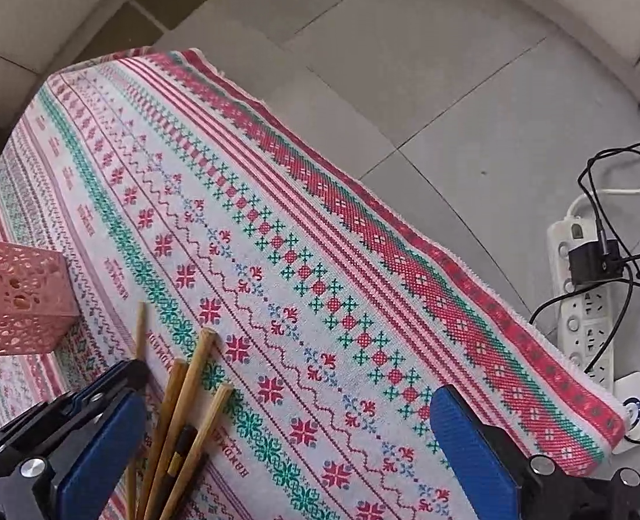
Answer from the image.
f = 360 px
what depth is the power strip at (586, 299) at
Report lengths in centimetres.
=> 32.2 cm
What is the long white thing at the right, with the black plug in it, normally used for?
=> It is used to supply electricity to several devices from one outlet.
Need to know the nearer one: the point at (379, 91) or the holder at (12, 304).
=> the holder at (12, 304)
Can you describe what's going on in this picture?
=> A gripper with blue pads is over a surface covered by a white cloth with red, green and blue patterned bands. Several thin wooden sticks are near its left jaw, and a pink openwork basket sits at the left edge. To the right, a white power strip with black cables lies on a grey tiled floor.
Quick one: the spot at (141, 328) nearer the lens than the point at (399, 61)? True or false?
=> true
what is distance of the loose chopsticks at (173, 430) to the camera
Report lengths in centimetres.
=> 19.2 cm
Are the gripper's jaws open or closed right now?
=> They are open.
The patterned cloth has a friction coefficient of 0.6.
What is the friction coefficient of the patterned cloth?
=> The patterned cloth's friction coefficient is 0.6.
